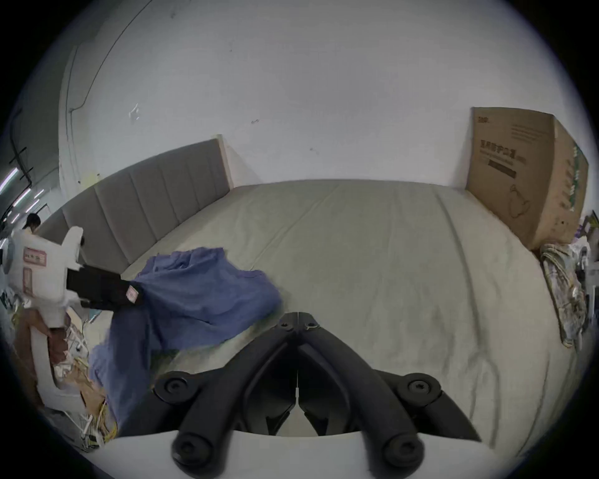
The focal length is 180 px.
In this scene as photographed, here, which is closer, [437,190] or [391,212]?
[391,212]

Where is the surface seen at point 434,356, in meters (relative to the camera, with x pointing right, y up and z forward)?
(0.199, -0.172, 0.171)

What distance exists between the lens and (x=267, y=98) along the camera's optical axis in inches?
30.28

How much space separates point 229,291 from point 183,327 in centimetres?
12.1

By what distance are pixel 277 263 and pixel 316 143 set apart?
0.750 metres

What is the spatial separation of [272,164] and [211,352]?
39.32 inches

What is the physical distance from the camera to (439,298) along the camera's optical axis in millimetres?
249

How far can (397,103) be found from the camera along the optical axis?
61.5 cm

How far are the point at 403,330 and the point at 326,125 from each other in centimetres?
93.1

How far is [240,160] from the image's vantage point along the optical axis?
1.031 m

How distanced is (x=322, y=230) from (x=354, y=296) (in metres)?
0.240

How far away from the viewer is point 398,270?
328mm

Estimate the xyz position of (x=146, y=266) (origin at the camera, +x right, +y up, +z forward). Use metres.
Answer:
(-0.520, -0.091, 0.451)

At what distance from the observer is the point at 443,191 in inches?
26.30

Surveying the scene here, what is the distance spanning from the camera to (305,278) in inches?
13.85

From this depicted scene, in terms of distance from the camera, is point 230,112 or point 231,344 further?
point 230,112

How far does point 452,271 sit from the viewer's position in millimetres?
290

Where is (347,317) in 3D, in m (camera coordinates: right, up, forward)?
(0.079, -0.127, 0.264)

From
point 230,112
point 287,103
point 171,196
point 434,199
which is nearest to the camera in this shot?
point 434,199

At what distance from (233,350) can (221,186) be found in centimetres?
99.4

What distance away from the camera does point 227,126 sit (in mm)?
913

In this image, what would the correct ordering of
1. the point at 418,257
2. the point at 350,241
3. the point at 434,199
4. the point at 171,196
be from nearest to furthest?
the point at 418,257
the point at 350,241
the point at 434,199
the point at 171,196

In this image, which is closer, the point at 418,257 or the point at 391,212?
the point at 418,257
